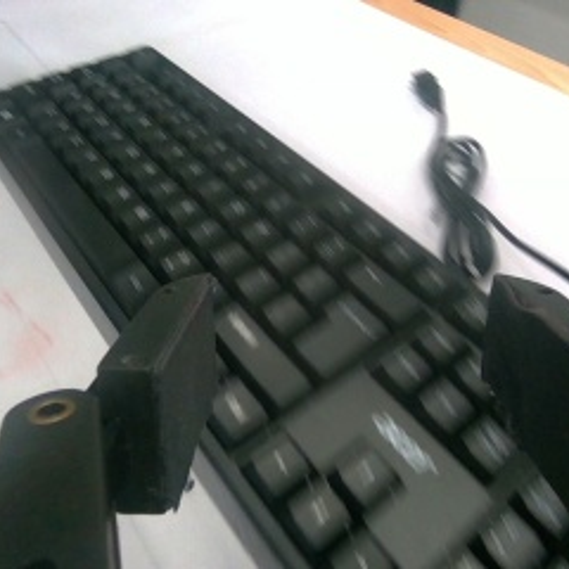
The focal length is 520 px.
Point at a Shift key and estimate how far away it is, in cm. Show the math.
Position in the image: (273, 373)
Endpoints: (242, 373), (273, 344)
Apparent span = sqrt((273 - 242)**2 + (373 - 344)**2) = 42 px
Actual span ~ 1.6 cm
Distance from the camera = focal length * actual span / apparent span = 520 * 1.6 / 42 = 19.8 cm
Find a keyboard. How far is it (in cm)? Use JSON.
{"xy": [378, 472], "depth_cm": 16.1}
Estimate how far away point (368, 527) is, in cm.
15.1
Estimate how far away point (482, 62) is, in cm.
41.0
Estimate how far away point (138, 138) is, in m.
0.281
